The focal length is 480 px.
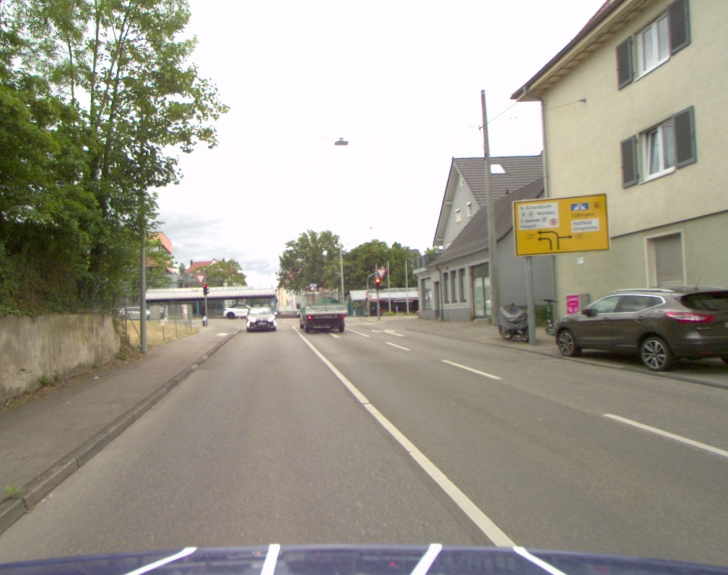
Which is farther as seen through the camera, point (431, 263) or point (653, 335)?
point (431, 263)

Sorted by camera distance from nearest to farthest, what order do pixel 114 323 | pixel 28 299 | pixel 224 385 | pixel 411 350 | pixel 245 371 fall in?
pixel 28 299, pixel 224 385, pixel 245 371, pixel 114 323, pixel 411 350

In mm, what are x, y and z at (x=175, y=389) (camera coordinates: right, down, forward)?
(-3844, 2046, 8943)

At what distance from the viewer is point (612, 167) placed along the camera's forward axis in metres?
16.0

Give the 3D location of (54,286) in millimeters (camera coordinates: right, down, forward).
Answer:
(-6615, -36, 9067)

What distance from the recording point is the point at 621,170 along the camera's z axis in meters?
15.8

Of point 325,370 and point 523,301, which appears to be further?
point 523,301

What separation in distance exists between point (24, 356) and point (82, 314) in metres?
3.47

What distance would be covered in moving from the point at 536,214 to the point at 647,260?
307 centimetres

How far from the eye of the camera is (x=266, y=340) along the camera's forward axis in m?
21.0

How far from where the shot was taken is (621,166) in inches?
616

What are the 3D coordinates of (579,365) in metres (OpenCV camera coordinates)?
(4.75, 1.84, 12.14)

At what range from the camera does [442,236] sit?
43050 millimetres

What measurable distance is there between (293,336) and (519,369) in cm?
1326

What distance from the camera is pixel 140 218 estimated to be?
43.0 feet

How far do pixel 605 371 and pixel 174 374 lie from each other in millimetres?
9525

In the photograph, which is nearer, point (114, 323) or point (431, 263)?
point (114, 323)

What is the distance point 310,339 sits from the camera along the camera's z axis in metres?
20.1

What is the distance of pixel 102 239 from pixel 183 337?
403 inches

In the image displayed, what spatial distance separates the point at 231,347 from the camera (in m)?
17.9

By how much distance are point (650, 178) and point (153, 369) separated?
570 inches

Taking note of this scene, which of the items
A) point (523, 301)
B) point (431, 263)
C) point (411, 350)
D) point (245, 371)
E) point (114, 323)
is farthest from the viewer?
point (431, 263)

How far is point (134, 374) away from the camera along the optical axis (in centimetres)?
1073
